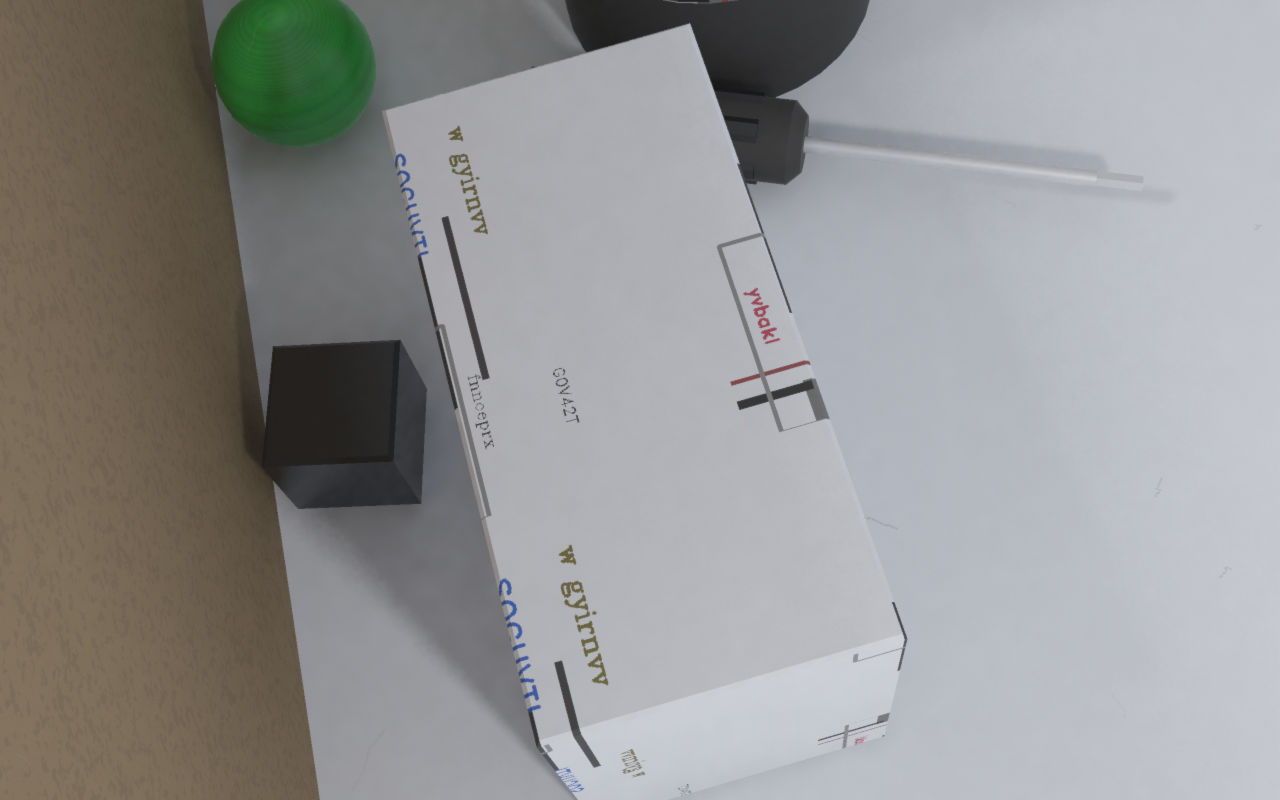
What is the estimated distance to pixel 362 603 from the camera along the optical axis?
1.087ft

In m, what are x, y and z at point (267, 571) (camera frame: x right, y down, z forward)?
(-0.076, 0.035, 0.320)

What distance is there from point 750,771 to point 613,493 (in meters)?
0.080

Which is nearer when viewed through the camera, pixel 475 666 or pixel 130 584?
pixel 130 584

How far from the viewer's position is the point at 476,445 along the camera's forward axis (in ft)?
0.854

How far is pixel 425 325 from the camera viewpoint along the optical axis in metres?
0.357

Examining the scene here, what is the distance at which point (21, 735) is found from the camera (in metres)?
0.187

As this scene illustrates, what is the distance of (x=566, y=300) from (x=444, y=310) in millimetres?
21

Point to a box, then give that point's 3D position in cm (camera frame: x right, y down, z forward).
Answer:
[643, 428], at (0.1, 0.5, 25.9)

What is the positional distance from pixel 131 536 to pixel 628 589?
7.8 cm

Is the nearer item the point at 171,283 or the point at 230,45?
the point at 171,283

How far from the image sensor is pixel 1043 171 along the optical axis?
0.344 meters

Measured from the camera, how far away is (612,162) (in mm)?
280

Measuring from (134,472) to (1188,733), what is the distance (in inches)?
7.97

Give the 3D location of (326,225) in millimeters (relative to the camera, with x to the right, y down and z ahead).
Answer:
(-74, -41, 370)

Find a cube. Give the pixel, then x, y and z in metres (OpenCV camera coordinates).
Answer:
(345, 424), at (-0.060, 0.005, 0.318)

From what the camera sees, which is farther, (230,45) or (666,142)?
(230,45)

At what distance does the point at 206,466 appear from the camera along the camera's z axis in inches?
11.62

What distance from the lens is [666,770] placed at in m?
0.282
